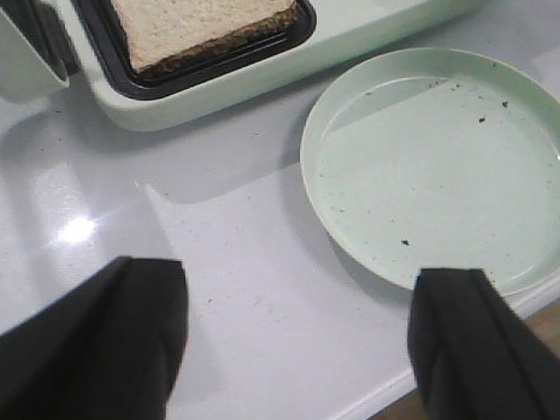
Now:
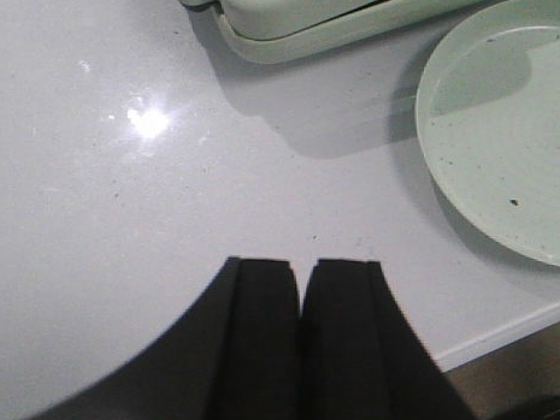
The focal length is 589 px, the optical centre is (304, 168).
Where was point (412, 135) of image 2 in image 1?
[301, 188]
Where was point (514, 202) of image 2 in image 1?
[406, 243]
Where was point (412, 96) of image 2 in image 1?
[298, 151]
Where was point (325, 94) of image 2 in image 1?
[214, 157]
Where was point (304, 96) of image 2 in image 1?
[192, 161]
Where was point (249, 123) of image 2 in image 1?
[137, 193]
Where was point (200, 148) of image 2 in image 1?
[85, 223]
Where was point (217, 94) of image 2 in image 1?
[103, 167]
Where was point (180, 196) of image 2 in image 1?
[64, 275]
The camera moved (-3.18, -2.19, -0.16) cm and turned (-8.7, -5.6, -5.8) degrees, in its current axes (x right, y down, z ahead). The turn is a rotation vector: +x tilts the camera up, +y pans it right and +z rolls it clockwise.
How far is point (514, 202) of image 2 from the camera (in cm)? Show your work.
In image 1: (406, 243)
Lens distortion: small
Corrected for the turn = (406, 243) rotated by (8.7, 5.6, 5.8) degrees = (462, 167)
Disparity in x = 462 - 514 = -52 px
Pixels from centre = 462 - 304 = 158 px
Depth = (focal length · move right - pixels from centre · move ahead) / disparity = (589 · (-3.18) - 158 · (-0.16)) / (-52) = (-1873.02 - (-25.28)) / (-52) = -1847.74 / (-52) = 35.5 cm
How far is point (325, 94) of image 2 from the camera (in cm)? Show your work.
In image 1: (214, 157)
Lens distortion: small
Corrected for the turn = (214, 157) rotated by (8.7, 5.6, 5.8) degrees = (277, 61)
Disparity in x = 277 - 325 = -48 px
Pixels from centre = 277 - 304 = -27 px
Depth = (focal length · move right - pixels from centre · move ahead) / disparity = (589 · (-3.18) - (-27) · (-0.16)) / (-48) = (-1873.02 - 4.32) / (-48) = -1877.34 / (-48) = 39.1 cm
